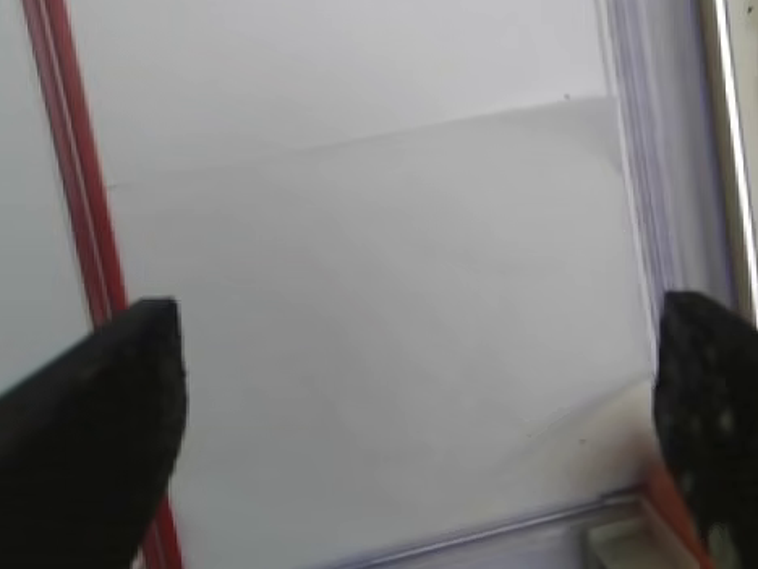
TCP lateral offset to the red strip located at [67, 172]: 99 millimeters left.
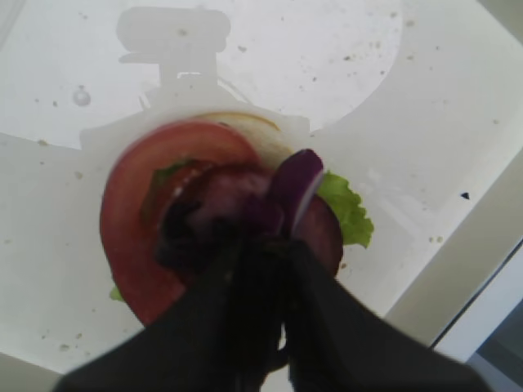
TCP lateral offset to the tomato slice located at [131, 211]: 45 millimeters left.
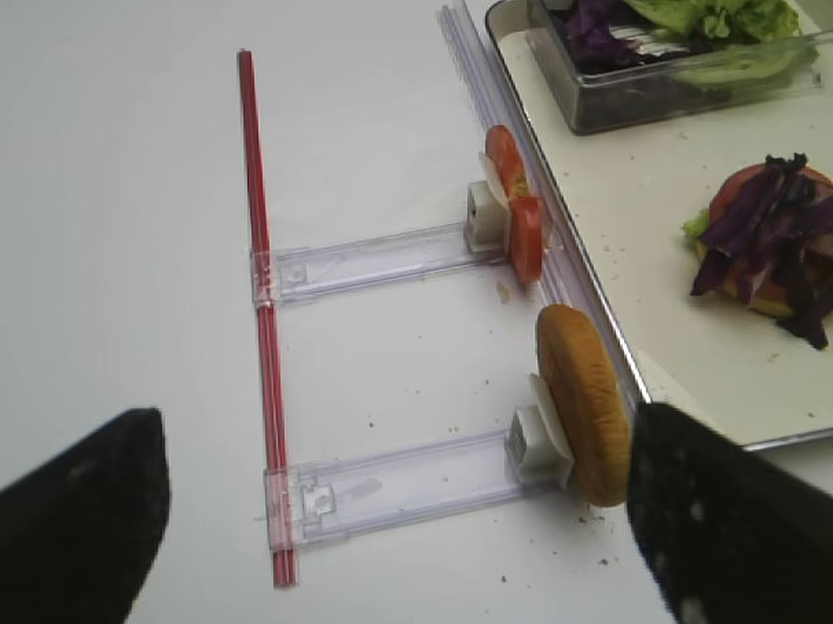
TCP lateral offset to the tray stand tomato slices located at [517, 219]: 67 millimeters right.
